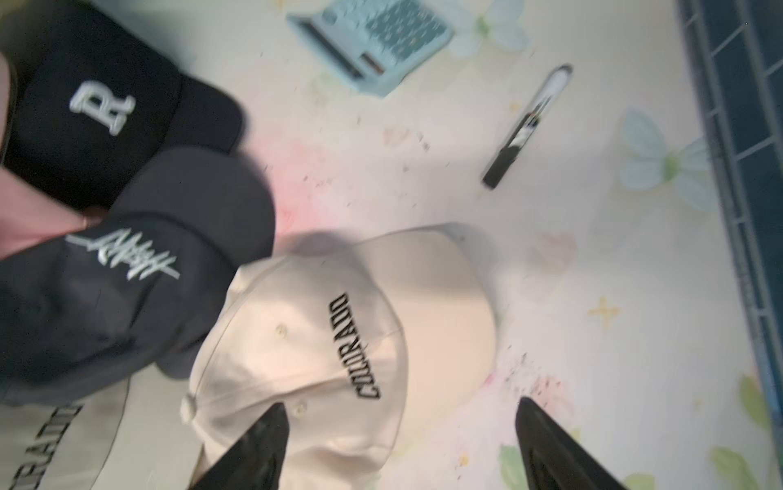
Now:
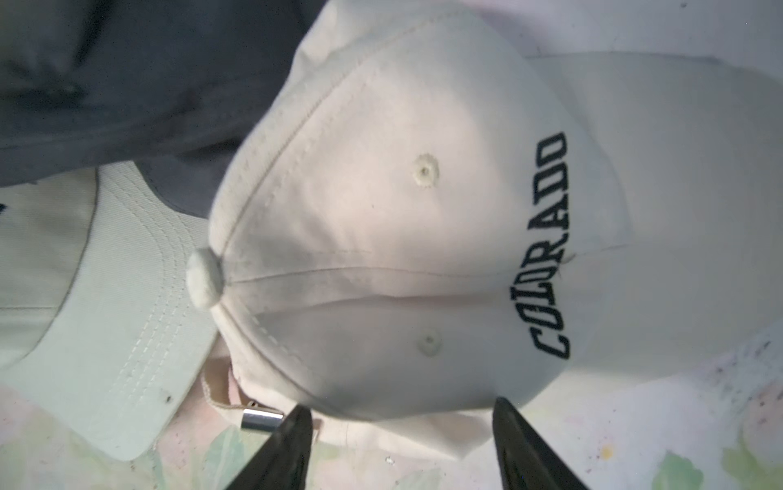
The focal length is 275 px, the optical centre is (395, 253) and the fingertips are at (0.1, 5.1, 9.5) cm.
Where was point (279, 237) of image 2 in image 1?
[221, 380]
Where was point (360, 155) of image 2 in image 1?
[253, 332]
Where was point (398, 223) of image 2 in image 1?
[276, 356]
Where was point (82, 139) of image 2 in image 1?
[133, 362]
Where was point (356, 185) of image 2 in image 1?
[254, 345]
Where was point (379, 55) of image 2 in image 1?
[253, 292]
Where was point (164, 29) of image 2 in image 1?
[167, 300]
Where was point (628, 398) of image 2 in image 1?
[463, 415]
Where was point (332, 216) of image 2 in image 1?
[246, 361]
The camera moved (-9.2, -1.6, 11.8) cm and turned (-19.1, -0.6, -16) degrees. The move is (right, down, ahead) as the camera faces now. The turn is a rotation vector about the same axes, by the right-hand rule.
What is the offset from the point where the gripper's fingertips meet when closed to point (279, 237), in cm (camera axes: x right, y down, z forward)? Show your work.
Match in image 1: (221, 380)
Lens distortion: small
With the camera's turn undone = (221, 380) rotated by (19.1, 0.6, 16) degrees = (222, 234)
Parallax in x = 222 - 279 = -57 px
Pixels from centre = 222 - 395 = -173 px
Depth = (focal length × move right - pixels from centre × move ahead) / parallax = (275 × (-9.2) - (-173) × 11.8) / (-57) = (-2530 - (-2041.4)) / (-57) = -488.6 / (-57) = 8.6 cm
Right of the camera = (x - centre x) × depth / focal length = (279 - 395) × 8.6 / 275 = -3.6 cm
Down from the camera = (y - centre y) × depth / focal length = (237 - 253) × 8.6 / 275 = -0.5 cm
From the fingertips = (right, down, depth) - fingertips = (-3.6, -0.5, 8.6) - (0.1, 5.1, 9.5) = (-3.7, -5.6, -0.9) cm
Between the fingers? no
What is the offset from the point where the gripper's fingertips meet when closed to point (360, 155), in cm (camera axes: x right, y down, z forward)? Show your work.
Match in image 1: (253, 332)
Lens distortion: small
With the camera's turn undone = (253, 332) rotated by (19.1, 0.6, 16) degrees = (255, 199)
Parallax in x = 255 - 360 = -105 px
Pixels from centre = 255 - 395 = -140 px
Depth = (focal length × move right - pixels from centre × move ahead) / parallax = (275 × (-9.2) - (-140) × 11.8) / (-105) = (-2530 - (-1652)) / (-105) = -878 / (-105) = 8.4 cm
Right of the camera ≈ -1.0 cm
Down from the camera ≈ -2.8 cm
From the fingertips = (right, down, depth) - fingertips = (-1.0, -2.8, 8.4) - (0.1, 5.1, 9.5) = (-1.1, -7.9, -1.1) cm
Between the fingers? no
